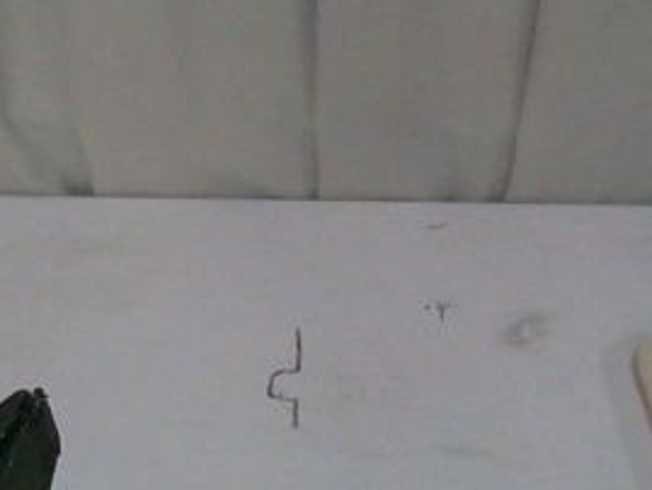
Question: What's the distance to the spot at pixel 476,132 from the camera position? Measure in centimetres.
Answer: Roughly 57.7 cm from the viewpoint.

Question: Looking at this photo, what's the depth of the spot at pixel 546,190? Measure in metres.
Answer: The depth is 0.604 m.

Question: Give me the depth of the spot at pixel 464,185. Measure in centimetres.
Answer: 60.7 cm.

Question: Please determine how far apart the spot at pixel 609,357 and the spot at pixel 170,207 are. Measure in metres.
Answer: About 0.287 m.

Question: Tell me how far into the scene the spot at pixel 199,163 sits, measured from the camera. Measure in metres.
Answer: The depth is 0.604 m.

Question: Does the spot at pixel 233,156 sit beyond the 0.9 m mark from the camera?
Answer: no

